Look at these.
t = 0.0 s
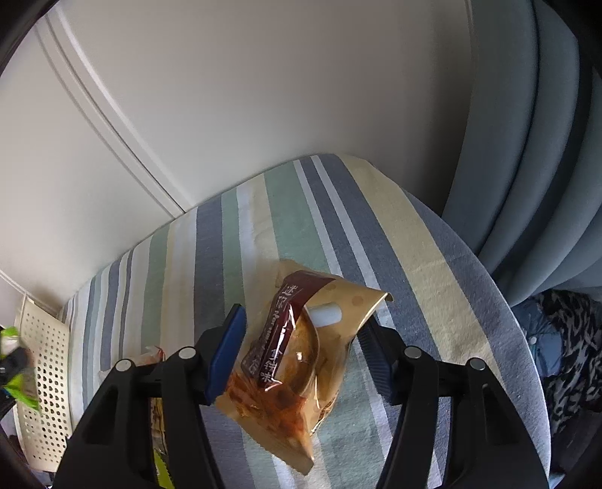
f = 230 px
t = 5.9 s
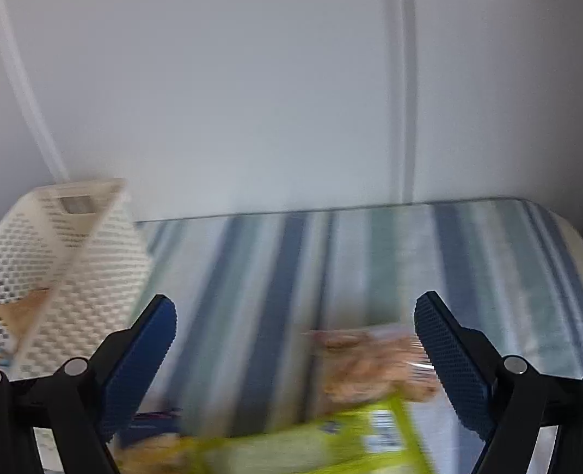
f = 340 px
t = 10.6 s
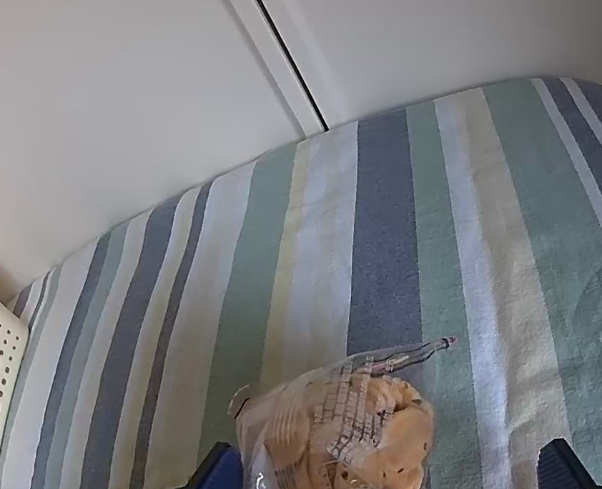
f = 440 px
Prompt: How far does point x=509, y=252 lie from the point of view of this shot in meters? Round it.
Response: Point x=509, y=252 has a depth from the camera of 0.17 metres.

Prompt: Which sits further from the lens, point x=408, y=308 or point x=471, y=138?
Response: Comparing how far point x=471, y=138 and point x=408, y=308 are from the camera, the farther is point x=471, y=138.

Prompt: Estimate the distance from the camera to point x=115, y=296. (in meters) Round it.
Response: Measured from the camera, point x=115, y=296 is 0.29 metres away.

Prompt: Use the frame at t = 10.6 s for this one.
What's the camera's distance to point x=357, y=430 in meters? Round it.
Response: Seen from the camera, point x=357, y=430 lies at a depth of 0.11 metres.

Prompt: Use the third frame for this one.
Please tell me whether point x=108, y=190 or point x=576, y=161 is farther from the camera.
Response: Between point x=108, y=190 and point x=576, y=161, the more distant from the lens is point x=108, y=190.

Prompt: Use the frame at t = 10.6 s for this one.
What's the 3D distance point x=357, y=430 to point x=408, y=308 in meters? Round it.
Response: The straight-line distance between point x=357, y=430 and point x=408, y=308 is 0.07 metres.

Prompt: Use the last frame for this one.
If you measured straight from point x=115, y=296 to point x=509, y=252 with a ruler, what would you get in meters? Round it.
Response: Between point x=115, y=296 and point x=509, y=252, the distance is 0.25 metres.

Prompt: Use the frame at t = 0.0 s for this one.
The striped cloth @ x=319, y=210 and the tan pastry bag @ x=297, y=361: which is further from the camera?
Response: When the striped cloth @ x=319, y=210 and the tan pastry bag @ x=297, y=361 are compared by camera distance, the farther is the striped cloth.

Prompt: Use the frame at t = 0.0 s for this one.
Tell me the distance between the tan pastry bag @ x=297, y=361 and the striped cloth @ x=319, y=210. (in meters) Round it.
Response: The straight-line distance between the tan pastry bag @ x=297, y=361 and the striped cloth @ x=319, y=210 is 0.12 metres.

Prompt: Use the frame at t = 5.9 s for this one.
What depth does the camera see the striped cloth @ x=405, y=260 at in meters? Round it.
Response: The distance between the camera and the striped cloth @ x=405, y=260 comes out to 0.31 metres.

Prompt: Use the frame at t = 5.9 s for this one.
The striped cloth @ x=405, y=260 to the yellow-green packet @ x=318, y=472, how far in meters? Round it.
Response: From the striped cloth @ x=405, y=260 to the yellow-green packet @ x=318, y=472 it is 0.21 metres.

